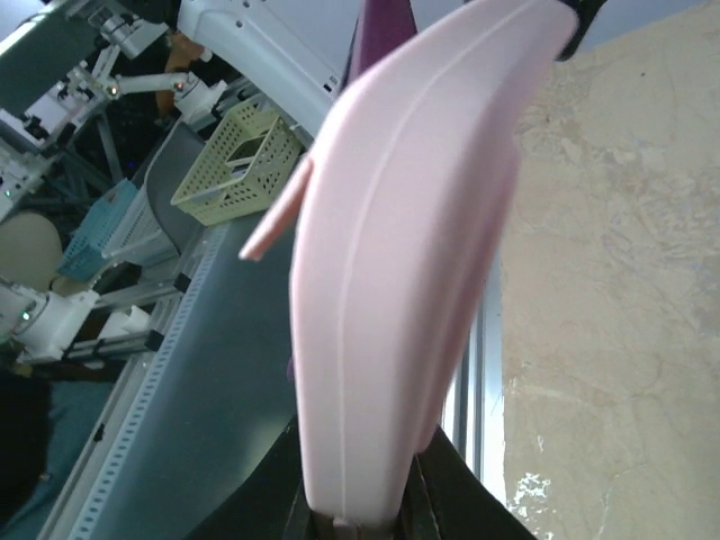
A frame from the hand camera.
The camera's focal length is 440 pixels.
greater camera distance (the surface at [88, 127], the surface at [177, 68]): surface at [88, 127]
measured depth of the surface at [644, 27] (m): 0.54
true distance the surface at [320, 407] to the surface at [88, 127] (m): 3.86
greater camera distance (the surface at [101, 309], the surface at [320, 407]): surface at [101, 309]
farther item, the surface at [145, 72] vs the surface at [64, 51]: surface at [145, 72]
estimated 3D distance, the surface at [177, 68] to the surface at [64, 51] (m): 0.64
Distance (the surface at [145, 72], the surface at [101, 309]) (m): 0.79
